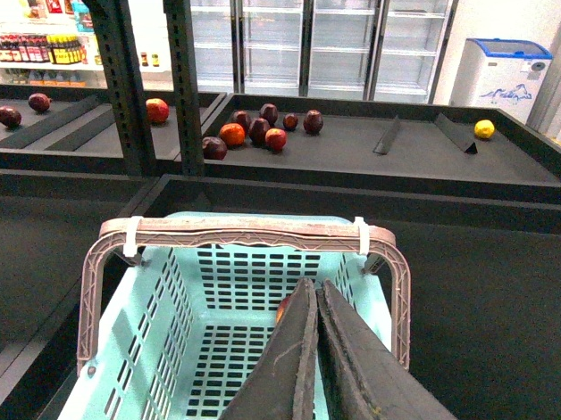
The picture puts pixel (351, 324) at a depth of 79mm.
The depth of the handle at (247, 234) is 305mm.
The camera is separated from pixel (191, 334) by 551mm.
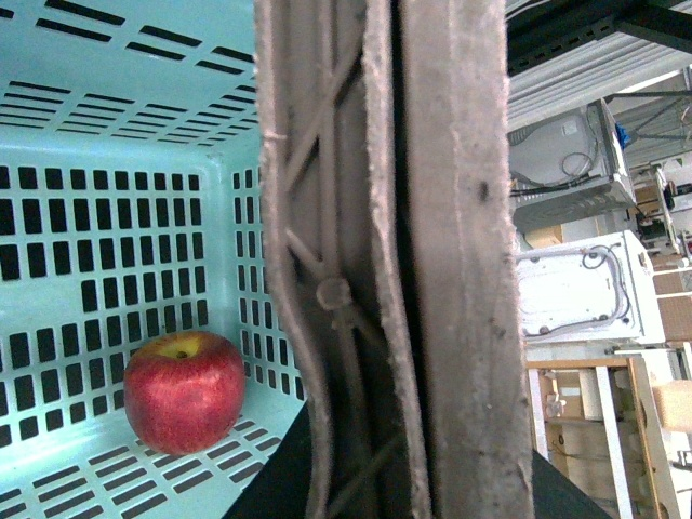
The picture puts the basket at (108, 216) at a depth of 294mm.
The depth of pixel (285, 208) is 86mm.
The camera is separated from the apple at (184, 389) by 263mm.
